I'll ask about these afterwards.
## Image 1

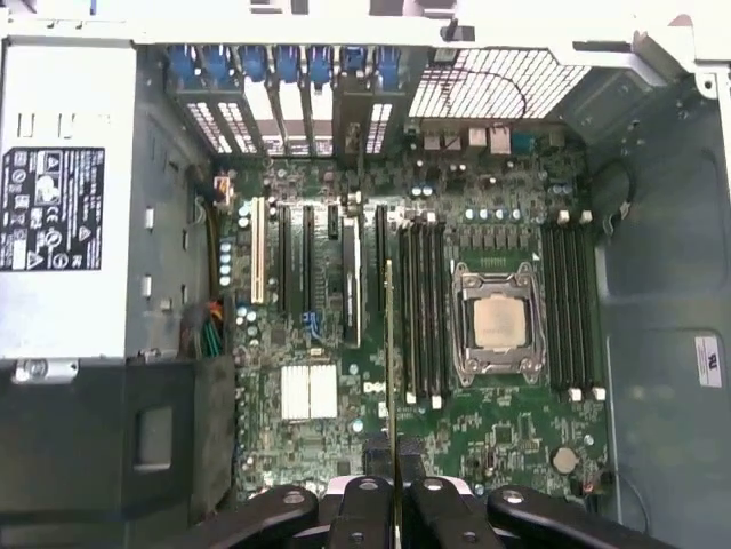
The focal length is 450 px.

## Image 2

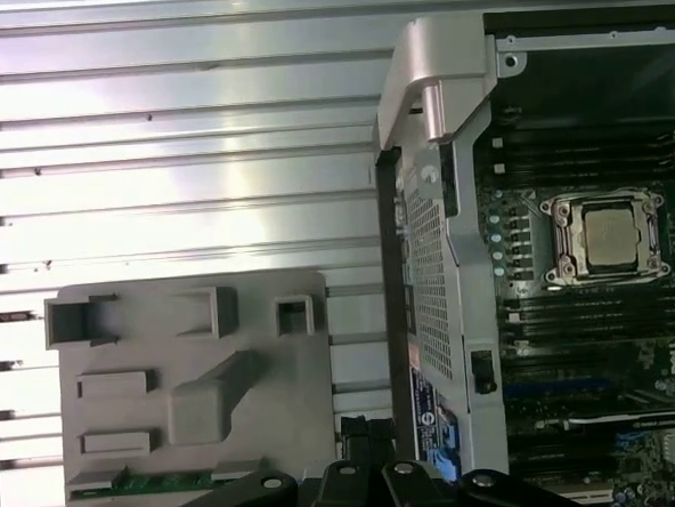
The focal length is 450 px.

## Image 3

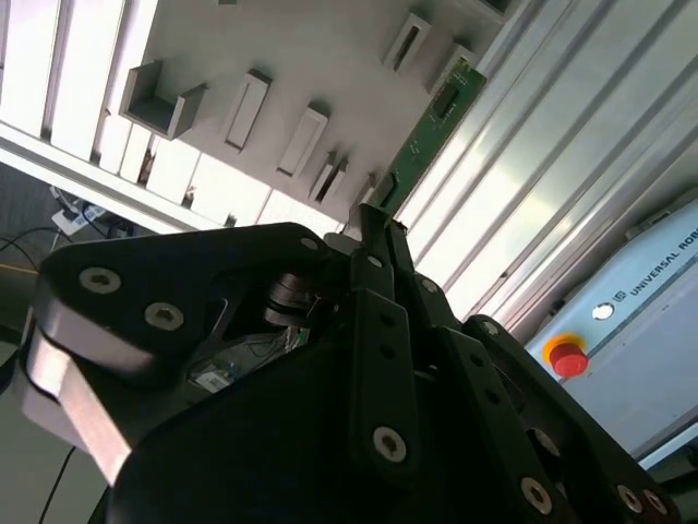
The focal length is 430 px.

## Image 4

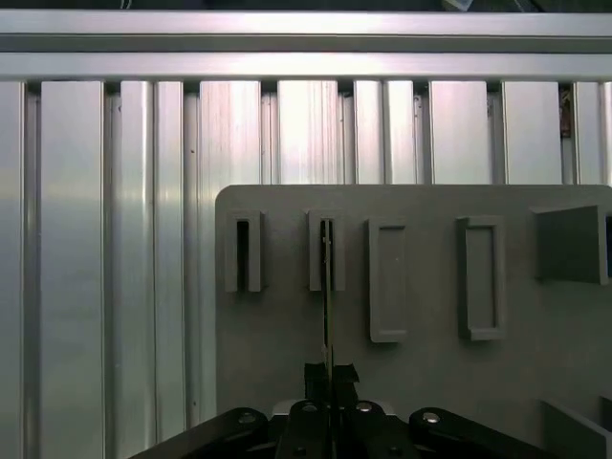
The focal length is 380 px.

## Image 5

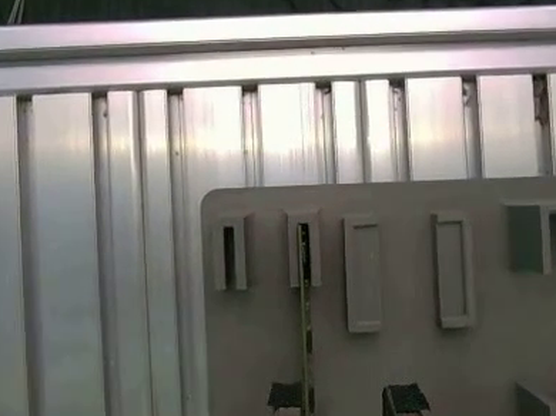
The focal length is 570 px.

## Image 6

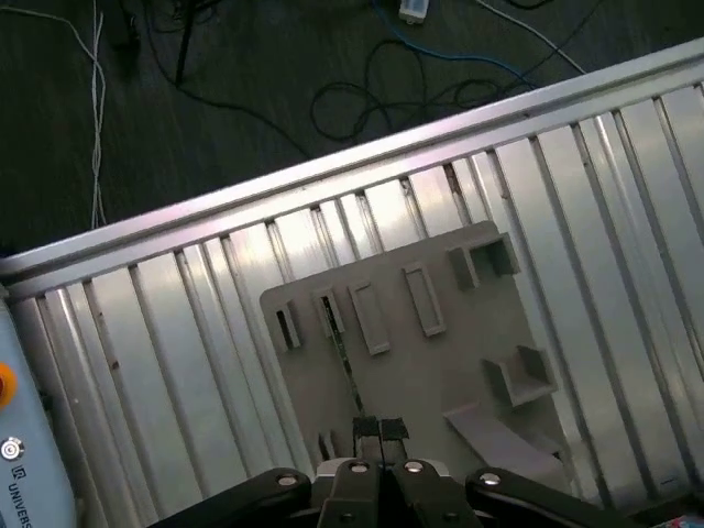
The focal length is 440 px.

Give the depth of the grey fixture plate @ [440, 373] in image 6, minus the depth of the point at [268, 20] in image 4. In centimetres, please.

16.4 centimetres

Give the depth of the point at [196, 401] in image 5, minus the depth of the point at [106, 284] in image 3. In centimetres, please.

22.9 centimetres

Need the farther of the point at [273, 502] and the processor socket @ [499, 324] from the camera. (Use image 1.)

the processor socket @ [499, 324]

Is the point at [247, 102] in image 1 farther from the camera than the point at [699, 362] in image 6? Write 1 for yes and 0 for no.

0

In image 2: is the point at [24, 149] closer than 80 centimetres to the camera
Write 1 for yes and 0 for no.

1

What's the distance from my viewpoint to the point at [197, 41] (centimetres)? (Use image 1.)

23.6 centimetres

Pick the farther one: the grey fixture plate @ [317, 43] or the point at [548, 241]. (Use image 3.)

the point at [548, 241]

